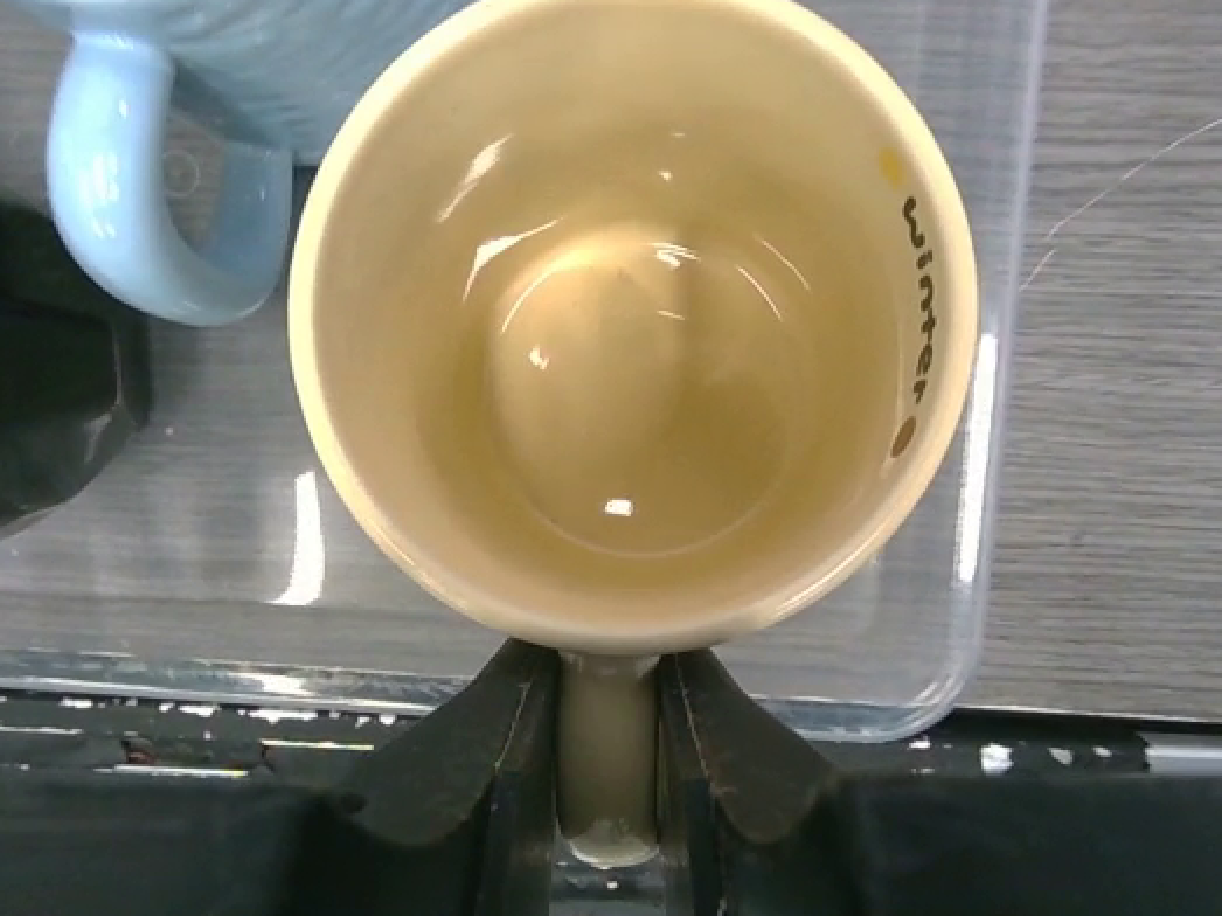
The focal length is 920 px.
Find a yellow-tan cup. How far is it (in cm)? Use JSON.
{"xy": [632, 354], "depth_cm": 13.9}
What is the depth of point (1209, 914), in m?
0.032
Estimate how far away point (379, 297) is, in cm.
11.5
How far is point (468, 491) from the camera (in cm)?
12.8
